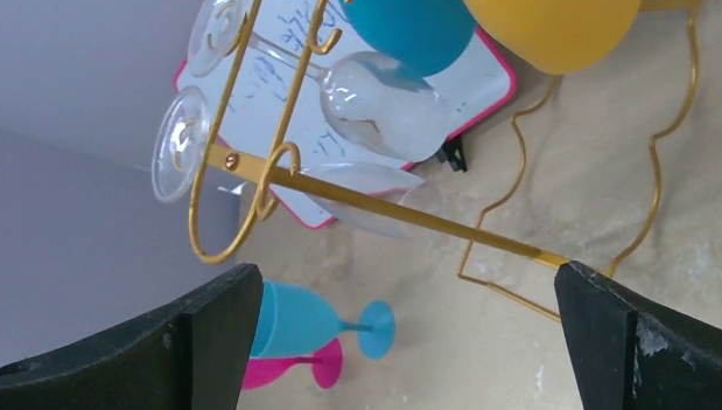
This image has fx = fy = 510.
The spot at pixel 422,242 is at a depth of 62.5cm.
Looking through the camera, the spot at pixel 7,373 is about 7.6cm away.
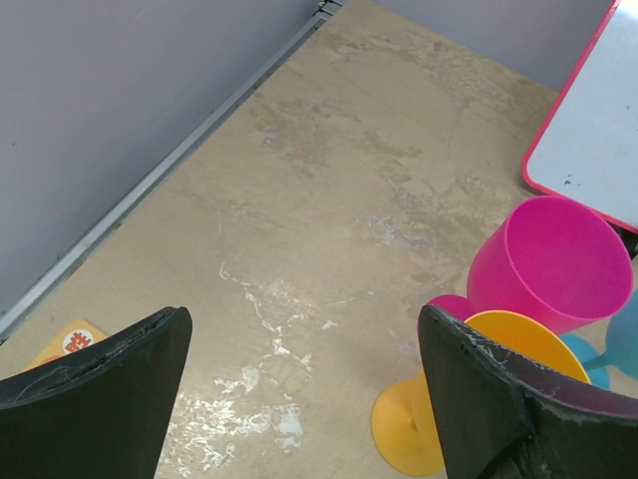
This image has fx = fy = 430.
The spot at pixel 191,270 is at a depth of 39.4cm.
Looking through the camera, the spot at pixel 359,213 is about 44.7cm away.
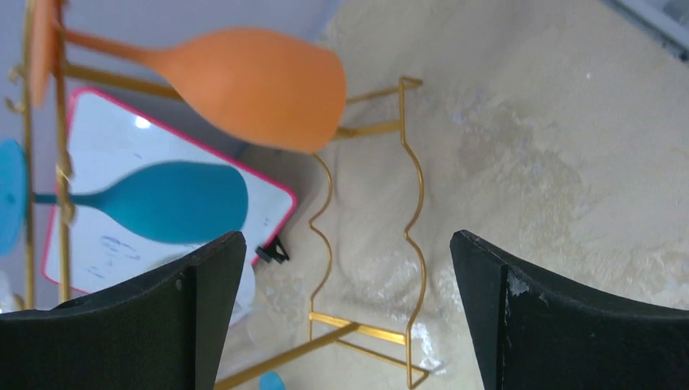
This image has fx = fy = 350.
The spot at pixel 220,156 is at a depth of 45.9cm.
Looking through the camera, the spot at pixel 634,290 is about 28.9cm away.
